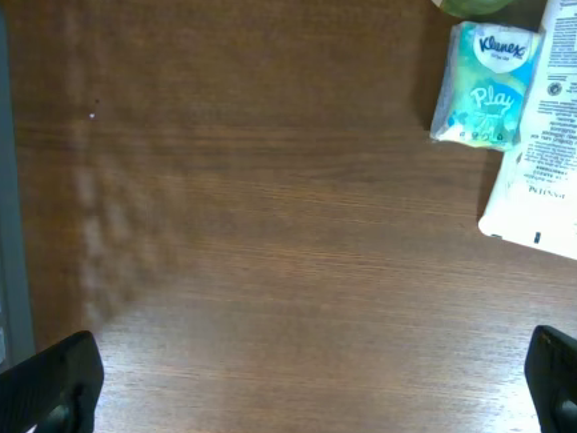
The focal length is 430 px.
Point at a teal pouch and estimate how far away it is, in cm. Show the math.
Pixel: (492, 48)
Edge pixels: (473, 146), (498, 26)
Span in pixels = √((498 - 473)² + (146 - 26)²) = 123 px
True span ≈ 7.3 cm
Depth = focal length × true span / span in pixels = 430 × 7.3 / 123 = 25.5 cm
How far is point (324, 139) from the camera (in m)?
0.31
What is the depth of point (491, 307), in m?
0.33
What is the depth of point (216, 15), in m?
0.30
